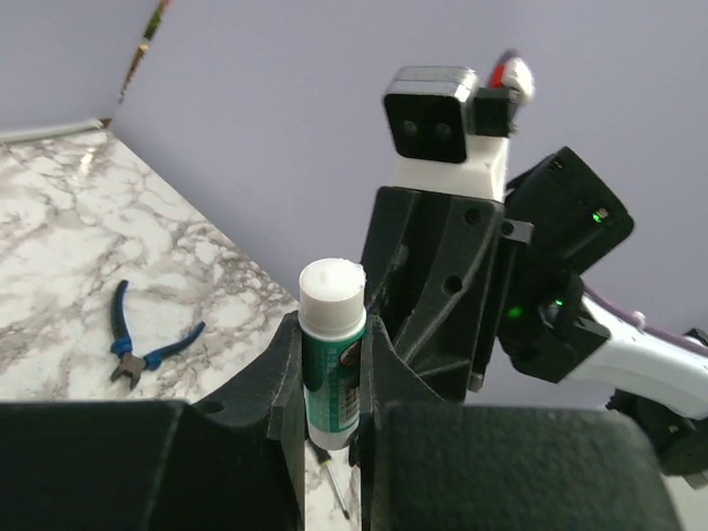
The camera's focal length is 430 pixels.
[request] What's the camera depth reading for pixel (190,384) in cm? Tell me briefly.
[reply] The camera is 53.7 cm from pixel (190,384).
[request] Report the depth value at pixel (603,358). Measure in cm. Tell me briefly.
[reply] Depth: 32.9 cm.
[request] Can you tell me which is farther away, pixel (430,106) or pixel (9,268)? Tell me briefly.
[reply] That's pixel (9,268).
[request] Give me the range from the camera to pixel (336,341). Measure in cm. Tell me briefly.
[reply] Approximately 12.0 cm.
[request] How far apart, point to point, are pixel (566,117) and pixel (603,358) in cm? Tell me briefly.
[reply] Around 41.9 cm.
